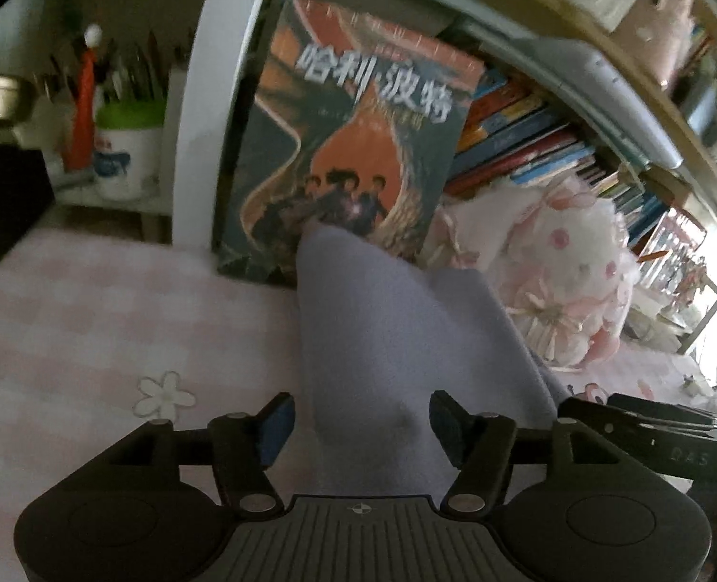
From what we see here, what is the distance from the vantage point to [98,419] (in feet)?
0.49

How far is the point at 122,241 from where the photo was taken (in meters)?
0.27

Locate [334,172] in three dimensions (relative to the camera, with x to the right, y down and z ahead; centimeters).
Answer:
(-1.8, -8.7, 25.1)

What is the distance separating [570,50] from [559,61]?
26mm

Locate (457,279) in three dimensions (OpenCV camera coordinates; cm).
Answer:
(8.0, -1.0, 28.0)

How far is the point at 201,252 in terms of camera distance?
11.50 inches

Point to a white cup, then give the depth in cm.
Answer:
(128, 152), 28.4 cm

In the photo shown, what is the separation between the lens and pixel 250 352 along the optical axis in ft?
0.74

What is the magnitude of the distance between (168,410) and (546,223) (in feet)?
1.04

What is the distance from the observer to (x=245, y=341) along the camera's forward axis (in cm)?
23.4

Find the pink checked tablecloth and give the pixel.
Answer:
[100,318]

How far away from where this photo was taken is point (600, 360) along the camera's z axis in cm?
33.3

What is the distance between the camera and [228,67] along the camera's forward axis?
0.21 m

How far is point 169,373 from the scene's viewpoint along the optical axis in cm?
19.2

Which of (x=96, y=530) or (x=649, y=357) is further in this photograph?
(x=649, y=357)

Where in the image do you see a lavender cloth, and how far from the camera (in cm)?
[376, 347], 17.9 cm

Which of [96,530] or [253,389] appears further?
[253,389]

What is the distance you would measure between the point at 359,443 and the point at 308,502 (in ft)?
0.26

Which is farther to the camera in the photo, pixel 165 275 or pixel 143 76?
pixel 143 76

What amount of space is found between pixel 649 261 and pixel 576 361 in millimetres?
307

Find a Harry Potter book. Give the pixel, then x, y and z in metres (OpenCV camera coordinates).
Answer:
(348, 142), at (-0.008, -0.107, 0.242)
